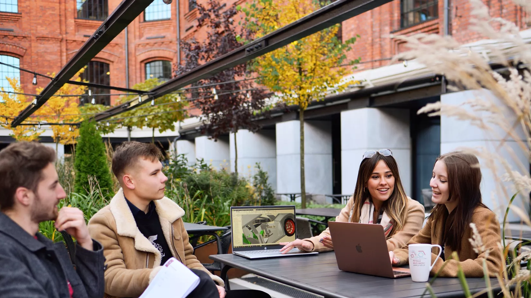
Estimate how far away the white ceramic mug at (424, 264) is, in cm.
224.6
